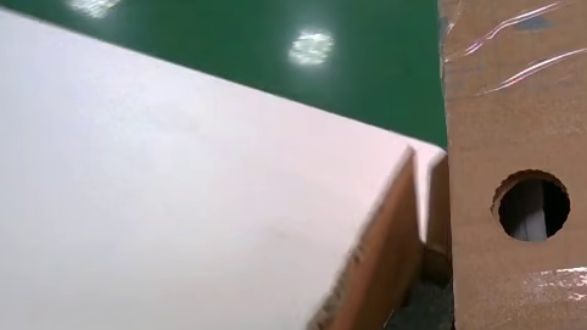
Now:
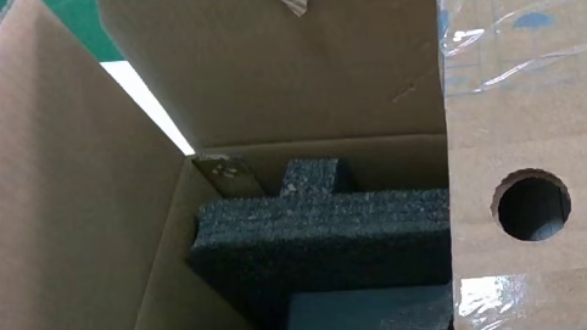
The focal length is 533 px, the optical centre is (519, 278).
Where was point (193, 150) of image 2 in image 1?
[423, 238]
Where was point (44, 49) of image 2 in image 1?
[406, 187]
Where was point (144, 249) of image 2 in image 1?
[386, 312]
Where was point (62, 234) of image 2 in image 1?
[368, 304]
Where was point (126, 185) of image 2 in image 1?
[396, 269]
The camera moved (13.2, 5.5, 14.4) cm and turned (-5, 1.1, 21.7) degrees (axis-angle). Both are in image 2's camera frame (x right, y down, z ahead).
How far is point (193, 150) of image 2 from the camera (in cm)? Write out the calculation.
In image 1: (423, 238)
Lens distortion: small
Corrected for the turn = (423, 238) rotated by (5, -1.1, -21.7) degrees = (395, 233)
Shift in x = 395 - 193 = 202 px
Pixels from centre = 395 - 519 = -124 px
Depth = (focal length * move right - pixels from centre * move ahead) / shift = (533 * 13.2 - (-124) * 14.4) / 202 = (7035.6 - (-1785.6)) / 202 = 8821.2 / 202 = 43.7 cm
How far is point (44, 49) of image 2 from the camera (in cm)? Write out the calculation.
In image 1: (406, 187)
Lens distortion: small
Corrected for the turn = (406, 187) rotated by (5, -1.1, -21.7) degrees = (359, 190)
Shift in x = 359 - 44 = 315 px
Pixels from centre = 359 - 519 = -160 px
Depth = (focal length * move right - pixels from centre * move ahead) / shift = (533 * 13.2 - (-160) * 14.4) / 315 = (7035.6 - (-2304)) / 315 = 9339.6 / 315 = 29.6 cm
